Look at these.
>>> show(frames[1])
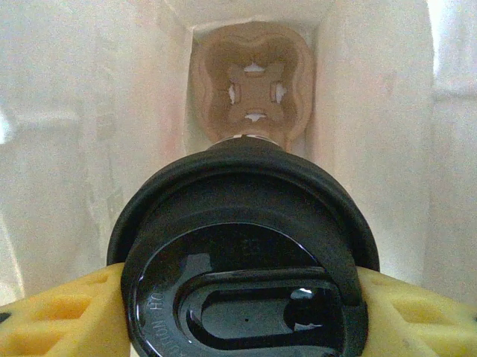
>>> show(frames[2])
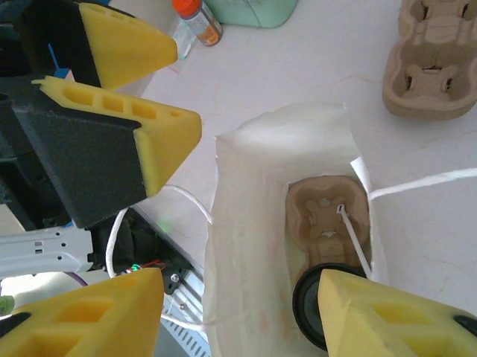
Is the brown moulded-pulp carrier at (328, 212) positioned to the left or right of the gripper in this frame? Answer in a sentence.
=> The brown moulded-pulp carrier at (328, 212) is positioned to the gripper's right.
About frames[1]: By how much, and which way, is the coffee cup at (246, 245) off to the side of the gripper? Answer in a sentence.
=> Compared with the fingertips, the coffee cup at (246, 245) sits off to the side by 0.1 centimeters to the right.
